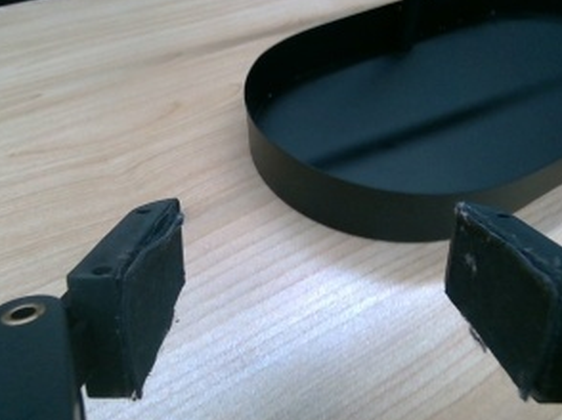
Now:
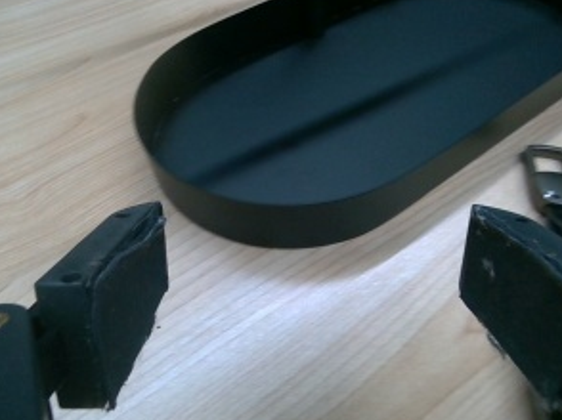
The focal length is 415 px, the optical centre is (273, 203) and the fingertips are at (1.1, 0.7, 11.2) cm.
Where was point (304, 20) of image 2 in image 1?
[395, 33]
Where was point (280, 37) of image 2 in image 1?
[369, 47]
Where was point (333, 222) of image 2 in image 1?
[440, 218]
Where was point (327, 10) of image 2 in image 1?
[417, 26]
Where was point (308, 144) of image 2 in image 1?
[405, 146]
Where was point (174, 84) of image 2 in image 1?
[270, 81]
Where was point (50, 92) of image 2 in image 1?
[145, 80]
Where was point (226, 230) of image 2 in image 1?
[327, 218]
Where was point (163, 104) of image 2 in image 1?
[260, 97]
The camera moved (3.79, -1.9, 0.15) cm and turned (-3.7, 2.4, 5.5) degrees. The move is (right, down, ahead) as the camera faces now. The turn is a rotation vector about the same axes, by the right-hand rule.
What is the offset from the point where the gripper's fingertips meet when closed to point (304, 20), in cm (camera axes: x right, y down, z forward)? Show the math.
Match in image 1: (395, 33)
Lens distortion: small
Without the rotation = (395, 33) rotated by (3.7, -2.4, -5.5) degrees = (361, -8)
Parallax in x = 361 - 304 = 57 px
Pixels from centre = 361 - 273 = 88 px
Depth = (focal length * move right - pixels from centre * move ahead) / parallax = (415 * 3.79 - 88 * 0.15) / 57 = (1572.85 - 13.2) / 57 = 1559.65 / 57 = 27.4 cm
Right of the camera = (x - centre x) * depth / focal length = (304 - 273) * 27.4 / 415 = 2.0 cm
Down from the camera = (y - centre y) * depth / focal length = (20 - 203) * 27.4 / 415 = -12.1 cm
From the fingertips = (right, down, depth) - fingertips = (2.0, -12.1, 27.4) - (1.1, 0.7, 11.2) = (0.9, -12.8, 16.2) cm
If I closed now, would that point be between the fingertips? no
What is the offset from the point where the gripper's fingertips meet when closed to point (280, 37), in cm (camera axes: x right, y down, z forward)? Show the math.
Match in image 1: (369, 47)
Lens distortion: small
Without the rotation = (369, 47) rotated by (3.7, -2.4, -5.5) degrees = (336, 9)
Parallax in x = 336 - 280 = 56 px
Pixels from centre = 336 - 273 = 63 px
Depth = (focal length * move right - pixels from centre * move ahead) / parallax = (415 * 3.79 - 63 * 0.15) / 56 = (1572.85 - 9.45) / 56 = 1563.4 / 56 = 27.9 cm
Right of the camera ~ 0.4 cm
Down from the camera ~ -11.3 cm
From the fingertips = (right, down, depth) - fingertips = (0.4, -11.3, 27.9) - (1.1, 0.7, 11.2) = (-0.7, -12.0, 16.7) cm
If I closed now, would that point be between the fingertips? no
